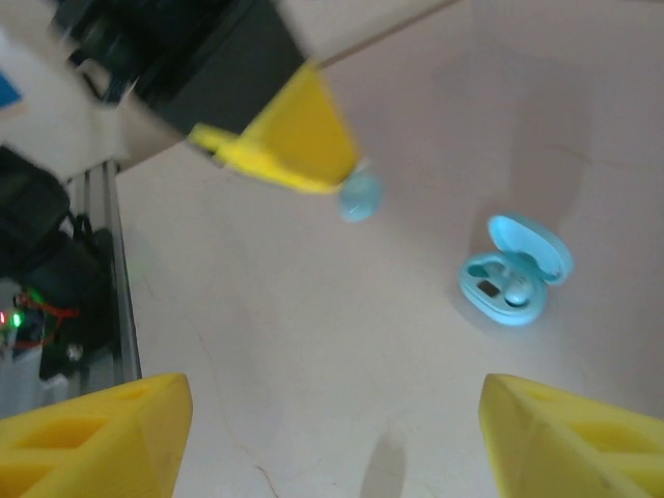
Input: Estimate depth: the spot at pixel (x=360, y=142).
Output: about 472 mm
Input: Estimate depth: the pale blue charging case at (x=514, y=275).
Output: about 266 mm
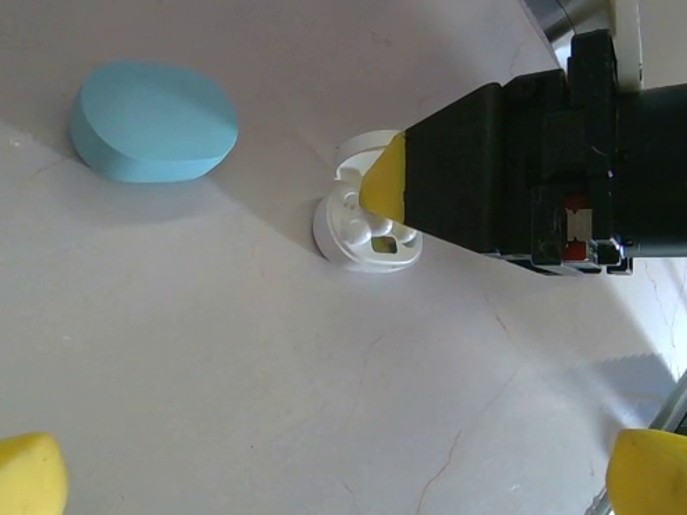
Input: Estimate depth: the spot at pixel (x=662, y=493).
Output: about 81 mm
Input: Estimate depth: the white case at (x=360, y=229).
Output: about 244 mm
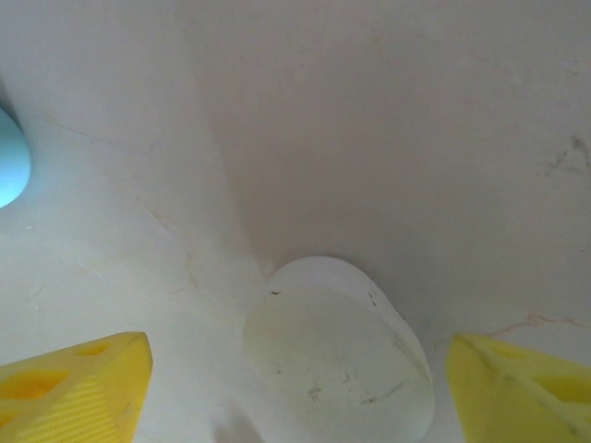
Input: Estimate depth: the white case at (x=337, y=355).
Output: about 92 mm
Input: Estimate depth: the spot at pixel (x=363, y=384).
Output: about 93 mm
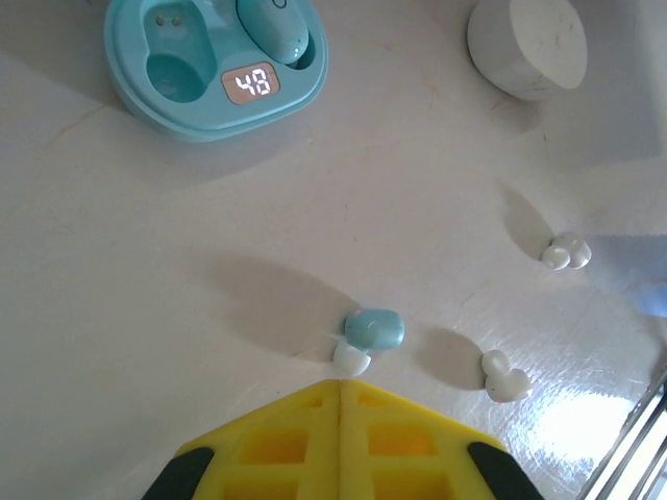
Input: Estimate depth: the closed white case at (x=525, y=44).
Output: about 159 mm
Input: Estimate depth: the spot at pixel (x=550, y=32).
Output: about 166 mm
